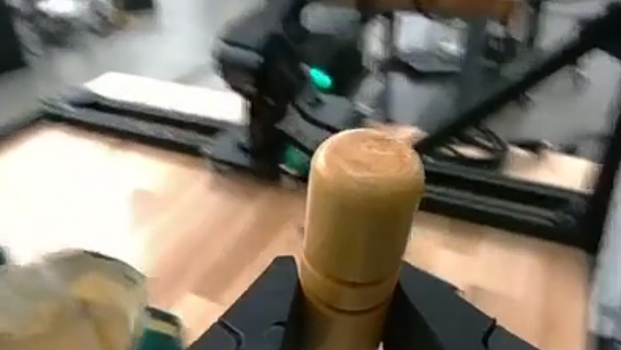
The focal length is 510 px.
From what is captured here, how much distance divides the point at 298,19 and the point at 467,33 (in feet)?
3.40

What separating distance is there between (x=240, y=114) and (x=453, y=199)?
358 mm

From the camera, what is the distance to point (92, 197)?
580 millimetres

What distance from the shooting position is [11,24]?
312.2 centimetres

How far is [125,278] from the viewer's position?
0.863 feet

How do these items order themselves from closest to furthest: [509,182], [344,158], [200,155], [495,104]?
[344,158]
[495,104]
[509,182]
[200,155]

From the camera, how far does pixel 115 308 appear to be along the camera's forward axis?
10.92 inches

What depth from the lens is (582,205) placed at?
49.0 cm

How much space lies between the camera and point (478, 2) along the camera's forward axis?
1413 millimetres

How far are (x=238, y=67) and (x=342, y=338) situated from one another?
47.5cm

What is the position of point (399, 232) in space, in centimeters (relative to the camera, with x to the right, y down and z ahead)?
(1.4, 0.9, 7.9)

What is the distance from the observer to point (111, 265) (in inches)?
10.52

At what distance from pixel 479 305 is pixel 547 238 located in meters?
0.12

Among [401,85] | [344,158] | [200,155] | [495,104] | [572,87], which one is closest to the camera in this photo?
[344,158]

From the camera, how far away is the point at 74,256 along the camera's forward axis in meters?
0.27

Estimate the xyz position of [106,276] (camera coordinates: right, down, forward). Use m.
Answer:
(-0.112, 0.056, 0.272)

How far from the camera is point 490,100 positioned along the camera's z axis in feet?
1.52

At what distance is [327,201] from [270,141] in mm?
525

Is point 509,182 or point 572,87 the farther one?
point 572,87

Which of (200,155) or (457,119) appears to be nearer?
(457,119)

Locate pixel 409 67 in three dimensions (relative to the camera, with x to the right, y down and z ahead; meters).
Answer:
(0.510, -0.559, 2.712)

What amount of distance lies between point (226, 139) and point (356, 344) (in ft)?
1.86

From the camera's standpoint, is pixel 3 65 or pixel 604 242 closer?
pixel 604 242
